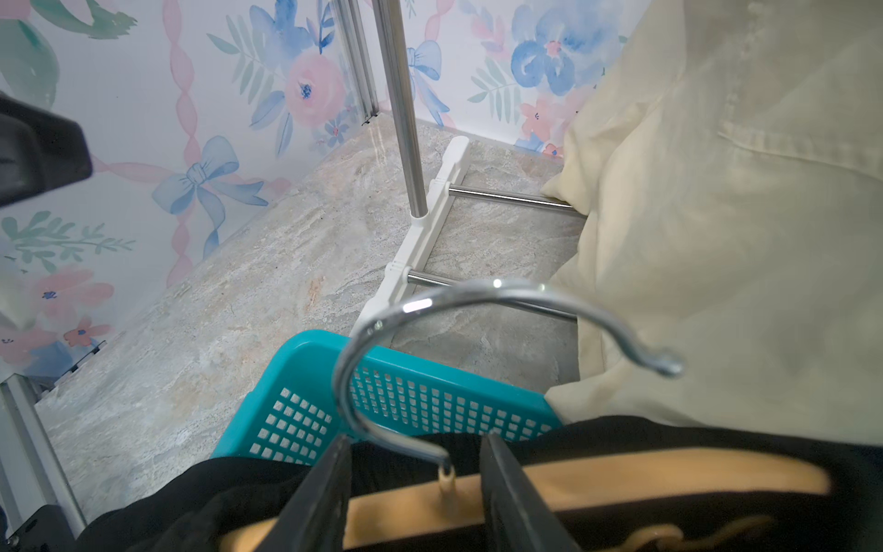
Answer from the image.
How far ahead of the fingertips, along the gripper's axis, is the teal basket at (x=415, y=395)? Looks like 134 mm.
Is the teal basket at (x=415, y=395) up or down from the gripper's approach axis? Move down.
